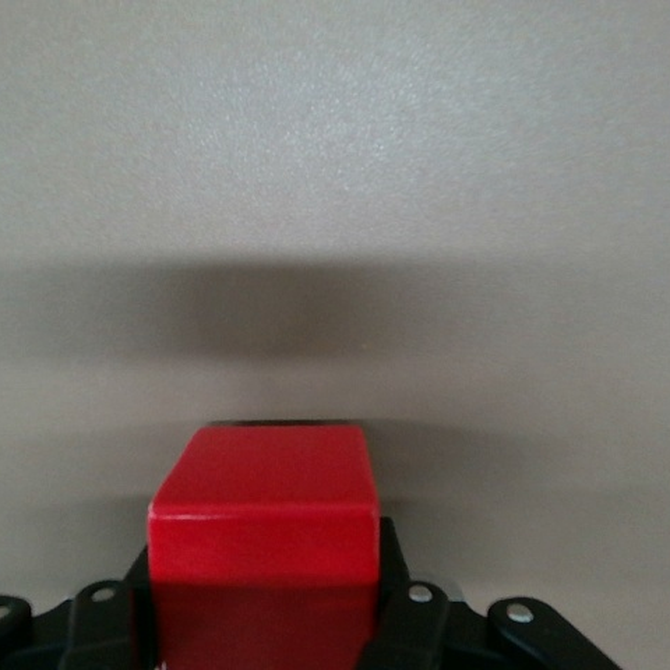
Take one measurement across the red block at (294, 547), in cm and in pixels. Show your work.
Physical size ≈ 4.6 cm
Edges: (150, 547), (378, 547)
Size in the image = 378 - 150 = 228 px
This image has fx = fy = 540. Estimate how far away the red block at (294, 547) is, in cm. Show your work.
Distance = focal length * physical size / size in the image = 540 * 4.6 / 228 = 10.9 cm
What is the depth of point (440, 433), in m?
0.16
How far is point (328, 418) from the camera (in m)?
0.16
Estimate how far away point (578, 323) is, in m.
0.16
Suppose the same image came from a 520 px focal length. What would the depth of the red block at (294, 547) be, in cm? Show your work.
Distance = focal length * physical size / size in the image = 520 * 4.6 / 228 = 10.5 cm
